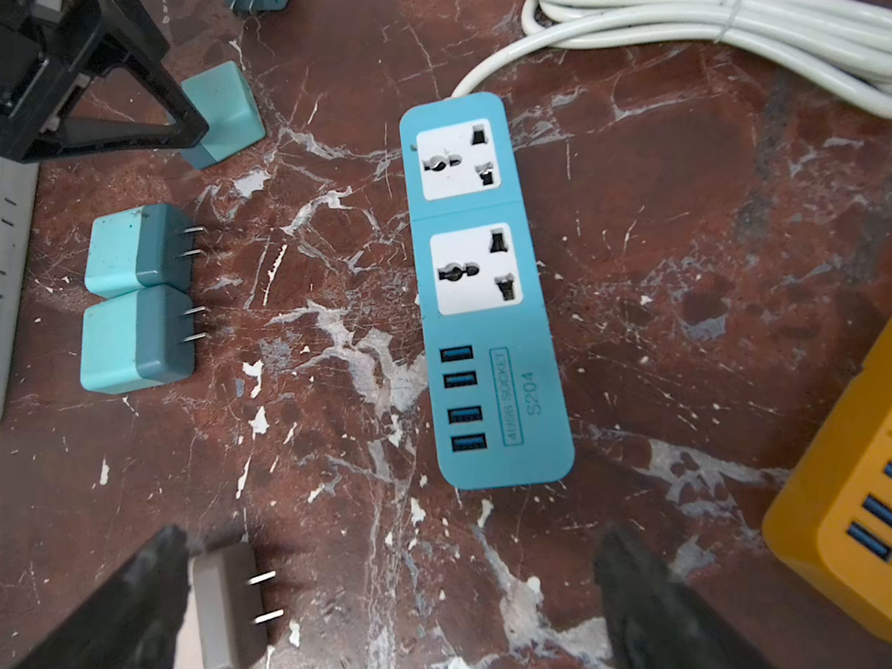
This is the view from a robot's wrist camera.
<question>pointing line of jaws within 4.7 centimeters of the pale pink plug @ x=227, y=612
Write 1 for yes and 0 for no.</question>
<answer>0</answer>
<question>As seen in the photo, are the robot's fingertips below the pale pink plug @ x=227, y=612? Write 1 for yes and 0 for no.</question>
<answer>0.</answer>
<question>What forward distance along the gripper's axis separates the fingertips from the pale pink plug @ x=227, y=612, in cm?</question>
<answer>Around 4.4 centimeters.</answer>
